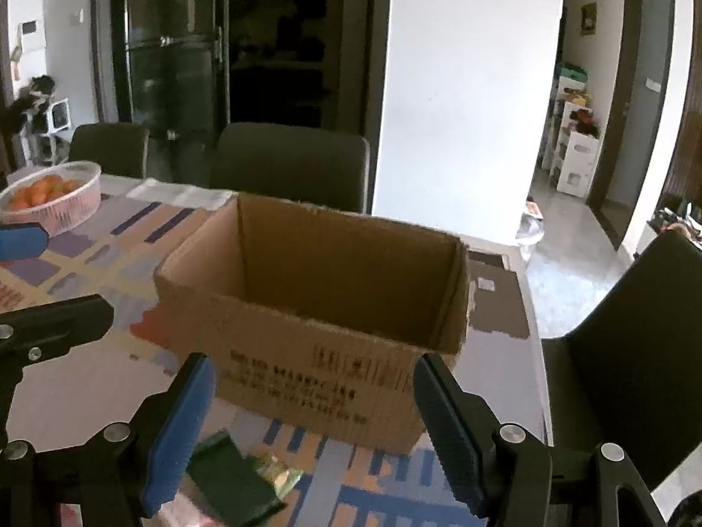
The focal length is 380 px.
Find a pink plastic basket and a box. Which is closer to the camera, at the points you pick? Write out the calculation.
Pink plastic basket: at (60, 215), depth ≈ 58.9 cm
Box: at (313, 309), depth ≈ 42.6 cm
Comparison: 42.6 < 58.9
Closer to the camera: box
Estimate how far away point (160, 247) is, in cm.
57.8
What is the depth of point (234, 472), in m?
0.266
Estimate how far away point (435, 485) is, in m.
0.271
